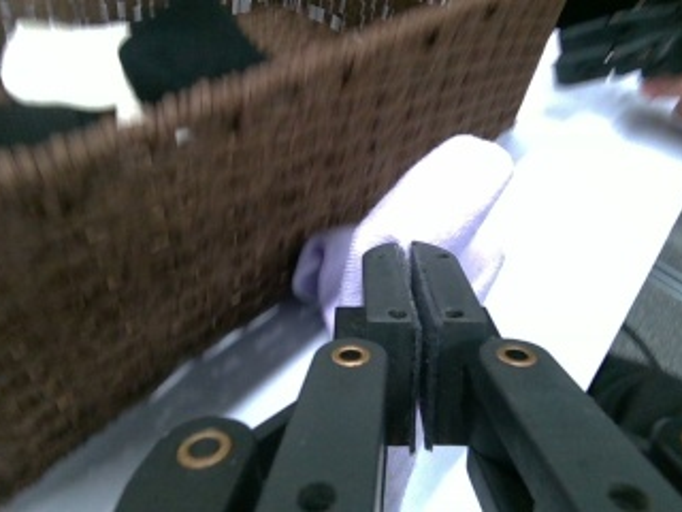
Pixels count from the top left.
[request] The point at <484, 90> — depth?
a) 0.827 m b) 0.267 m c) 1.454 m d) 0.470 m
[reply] b
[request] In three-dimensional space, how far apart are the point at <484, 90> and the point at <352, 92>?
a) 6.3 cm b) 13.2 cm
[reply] b
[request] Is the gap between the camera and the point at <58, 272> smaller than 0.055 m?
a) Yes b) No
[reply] b
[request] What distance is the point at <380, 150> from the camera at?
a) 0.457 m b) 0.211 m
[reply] b
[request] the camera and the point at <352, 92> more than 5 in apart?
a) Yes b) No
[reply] a
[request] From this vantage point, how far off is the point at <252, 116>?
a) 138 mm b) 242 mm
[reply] a
